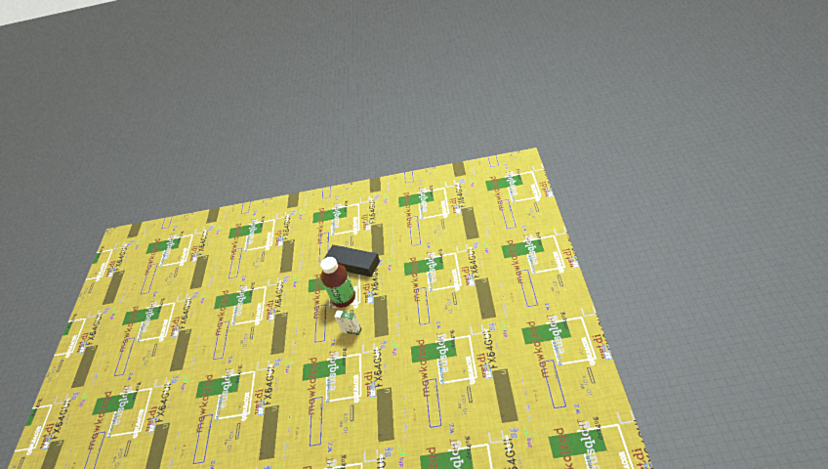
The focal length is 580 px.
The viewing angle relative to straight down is 44°.
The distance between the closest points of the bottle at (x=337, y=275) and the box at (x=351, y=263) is 1.4 in.
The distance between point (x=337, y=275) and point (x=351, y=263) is 4.0 in.
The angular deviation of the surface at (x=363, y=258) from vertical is 90°.
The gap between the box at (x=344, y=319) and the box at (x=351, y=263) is 5.0 in.
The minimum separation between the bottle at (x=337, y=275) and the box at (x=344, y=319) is 1.9 in.
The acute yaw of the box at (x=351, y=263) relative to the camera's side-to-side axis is 22°.
